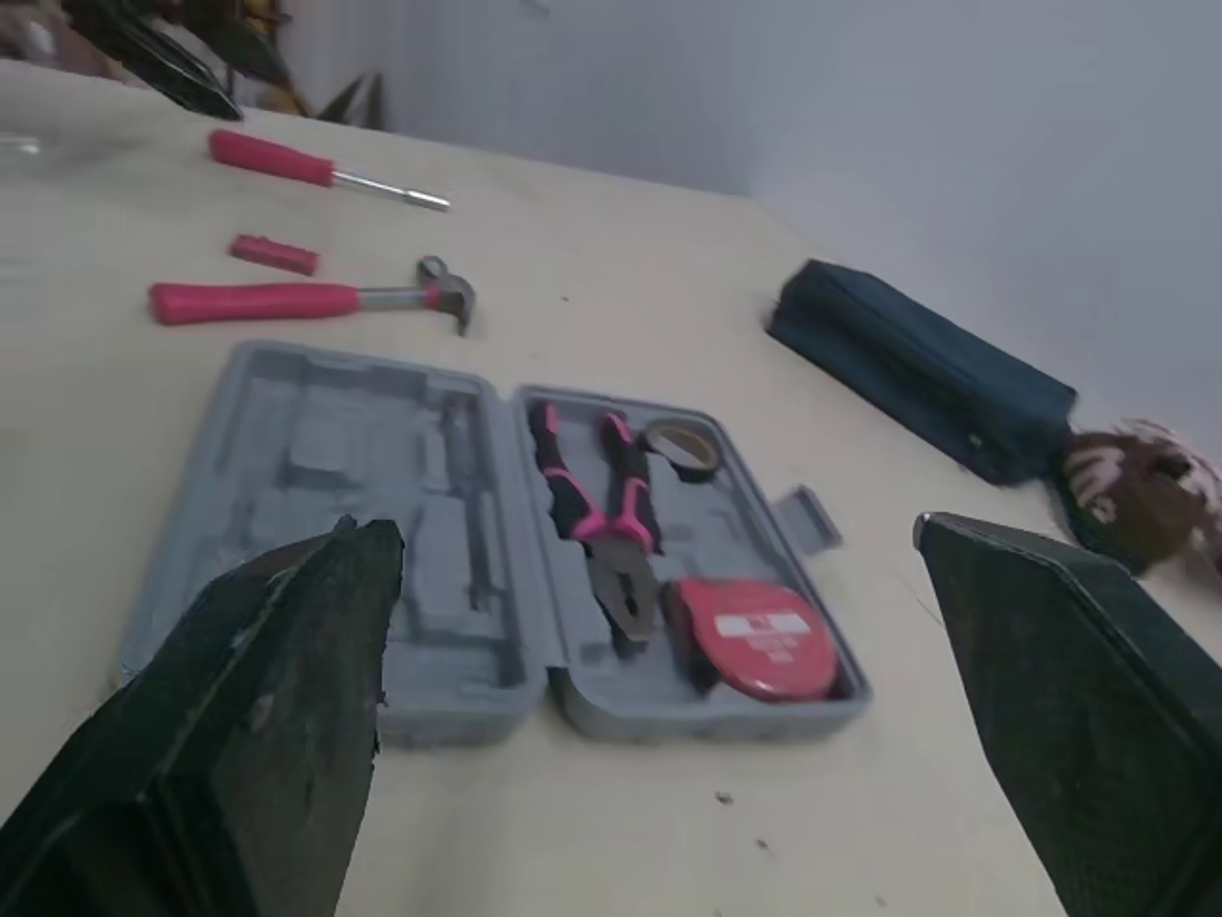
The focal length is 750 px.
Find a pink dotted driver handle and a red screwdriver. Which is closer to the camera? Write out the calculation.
Pink dotted driver handle: at (180, 304), depth: about 35.5 cm
Red screwdriver: at (239, 151), depth: about 53.8 cm
Comparison: 35.5 < 53.8
Closer to the camera: pink dotted driver handle
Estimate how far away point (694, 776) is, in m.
0.240
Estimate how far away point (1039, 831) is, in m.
0.074
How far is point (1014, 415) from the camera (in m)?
0.535
